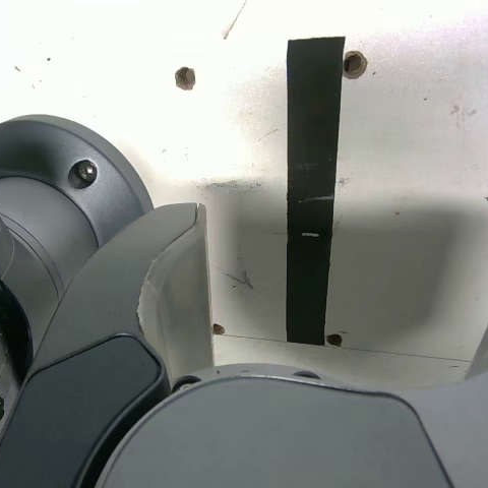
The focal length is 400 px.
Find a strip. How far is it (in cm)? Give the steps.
Position in the image: (311, 193)
Opposite edges: (287, 190), (335, 191)
Span in pixels = sqrt((335 - 287)**2 + (191 - 190)**2) = 48 px
Actual span ~ 2.0 cm
Depth = focal length * actual span / span in pixels = 400 * 2.0 / 48 = 16.7 cm
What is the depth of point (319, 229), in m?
0.180
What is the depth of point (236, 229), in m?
0.191
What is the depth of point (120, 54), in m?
0.162
